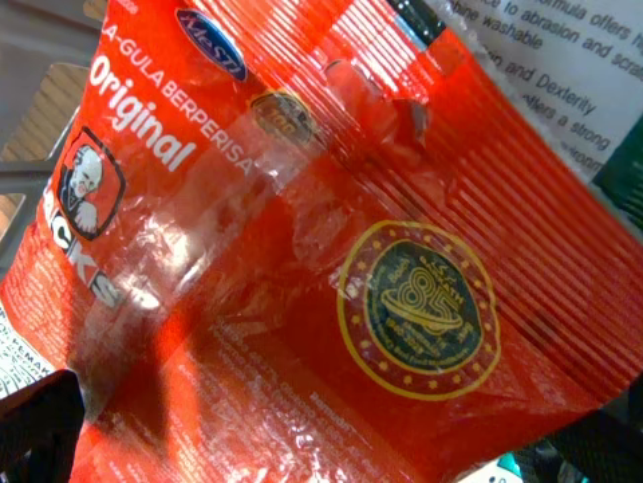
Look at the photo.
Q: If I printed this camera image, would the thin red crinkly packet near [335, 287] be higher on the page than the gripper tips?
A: Yes.
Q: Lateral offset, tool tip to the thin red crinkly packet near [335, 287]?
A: It's 0.8 cm to the right.
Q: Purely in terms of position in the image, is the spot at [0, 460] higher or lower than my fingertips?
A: The spot at [0, 460] is lower in the image.
